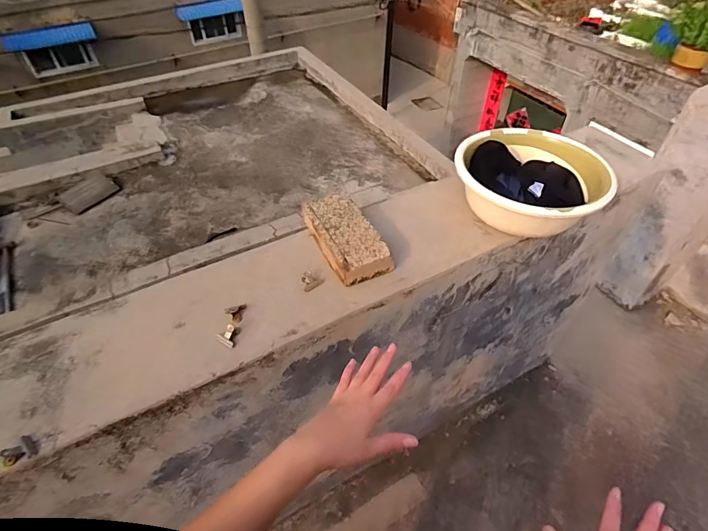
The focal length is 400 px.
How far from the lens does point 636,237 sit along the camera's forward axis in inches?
69.81

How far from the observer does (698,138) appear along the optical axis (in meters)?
1.451

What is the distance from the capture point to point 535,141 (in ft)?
3.030

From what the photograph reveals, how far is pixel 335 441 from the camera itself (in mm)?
453

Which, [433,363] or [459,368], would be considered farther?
[459,368]

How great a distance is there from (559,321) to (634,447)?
561mm

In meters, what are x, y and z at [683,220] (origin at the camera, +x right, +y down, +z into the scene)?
(1.323, -0.181, 1.614)

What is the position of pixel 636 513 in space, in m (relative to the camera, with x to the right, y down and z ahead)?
(0.952, 0.835, 1.354)

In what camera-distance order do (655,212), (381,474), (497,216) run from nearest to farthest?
(497,216) < (381,474) < (655,212)

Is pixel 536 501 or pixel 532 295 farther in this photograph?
pixel 536 501

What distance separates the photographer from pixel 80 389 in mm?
657

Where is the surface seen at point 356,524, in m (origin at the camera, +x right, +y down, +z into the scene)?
(0.009, 0.860, 1.343)

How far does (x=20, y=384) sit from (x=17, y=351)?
74mm

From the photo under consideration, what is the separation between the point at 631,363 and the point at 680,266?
55.5 centimetres

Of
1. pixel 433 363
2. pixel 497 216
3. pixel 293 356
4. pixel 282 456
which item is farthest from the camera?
pixel 433 363

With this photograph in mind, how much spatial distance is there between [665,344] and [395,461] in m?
1.344

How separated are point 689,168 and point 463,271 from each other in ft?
4.163

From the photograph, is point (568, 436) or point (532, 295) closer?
point (532, 295)

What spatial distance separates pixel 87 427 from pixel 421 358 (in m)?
0.733

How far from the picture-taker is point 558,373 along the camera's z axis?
173.1 cm

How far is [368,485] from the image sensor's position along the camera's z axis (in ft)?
4.649

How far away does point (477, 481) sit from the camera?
1425 millimetres

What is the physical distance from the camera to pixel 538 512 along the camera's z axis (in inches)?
52.65
